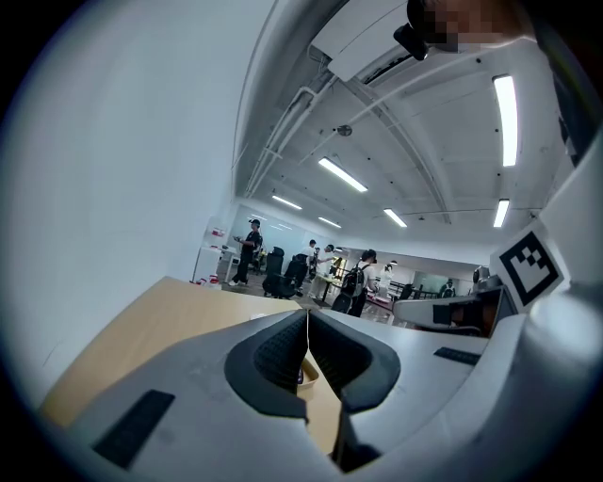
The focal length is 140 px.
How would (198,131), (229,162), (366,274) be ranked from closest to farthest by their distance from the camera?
(198,131)
(229,162)
(366,274)

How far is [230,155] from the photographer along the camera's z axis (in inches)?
57.07

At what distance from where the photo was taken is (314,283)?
382.5cm

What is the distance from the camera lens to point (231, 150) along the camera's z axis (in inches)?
53.60

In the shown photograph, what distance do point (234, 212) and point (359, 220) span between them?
458.5cm

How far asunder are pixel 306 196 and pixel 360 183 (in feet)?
9.439

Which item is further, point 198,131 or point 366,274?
point 366,274

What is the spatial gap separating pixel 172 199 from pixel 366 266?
7.543 feet

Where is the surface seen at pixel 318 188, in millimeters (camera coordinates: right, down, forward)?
(549, -1768, 4681)

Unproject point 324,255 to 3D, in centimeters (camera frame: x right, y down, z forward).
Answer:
(61.3, 43.4, 396.8)

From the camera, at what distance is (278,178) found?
191.94 inches

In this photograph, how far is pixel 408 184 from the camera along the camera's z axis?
2.861 meters

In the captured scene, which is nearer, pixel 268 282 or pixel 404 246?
pixel 268 282

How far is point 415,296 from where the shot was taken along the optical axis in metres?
3.723

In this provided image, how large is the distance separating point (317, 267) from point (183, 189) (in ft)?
11.568

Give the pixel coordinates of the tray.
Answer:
[307,377]

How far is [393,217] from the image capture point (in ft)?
10.792

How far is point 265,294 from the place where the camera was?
2859 millimetres
